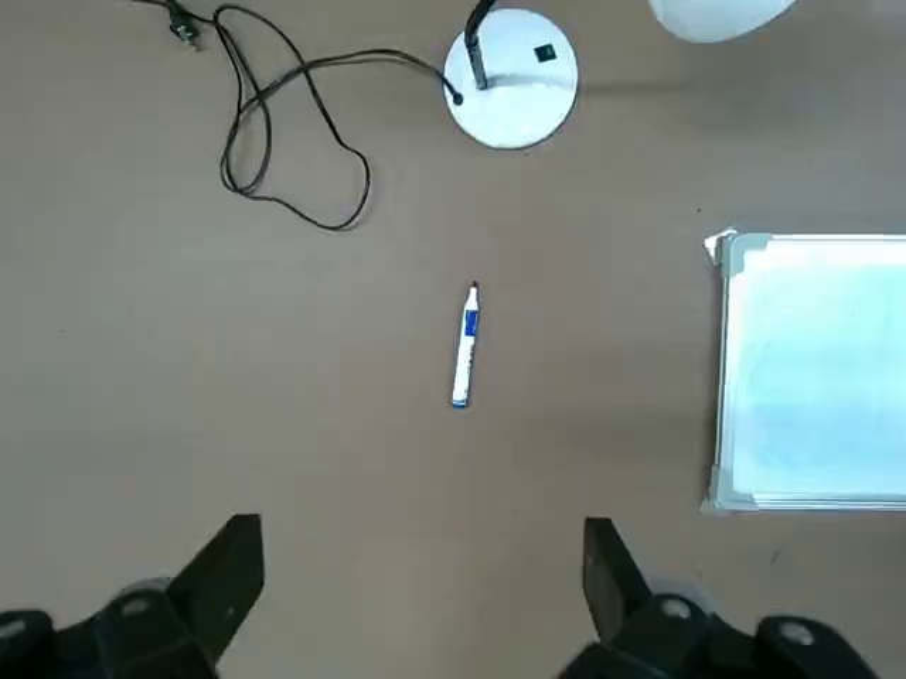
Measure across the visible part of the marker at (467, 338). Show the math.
Real span ≈ 13.6 cm
Opposite edges: (459, 406), (474, 281)
Apparent span = √((474 - 459)² + (406 - 281)²) = 126 px
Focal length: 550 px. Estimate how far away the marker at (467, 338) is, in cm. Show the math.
Depth = focal length × real span / apparent span = 550 × 13.6 / 126 = 59.4 cm
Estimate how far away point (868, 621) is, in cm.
60.9
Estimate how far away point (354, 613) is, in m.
0.63
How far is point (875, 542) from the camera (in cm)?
60.2
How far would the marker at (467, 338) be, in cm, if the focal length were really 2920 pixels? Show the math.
Depth = focal length × real span / apparent span = 2920 × 13.6 / 126 = 315.2 cm
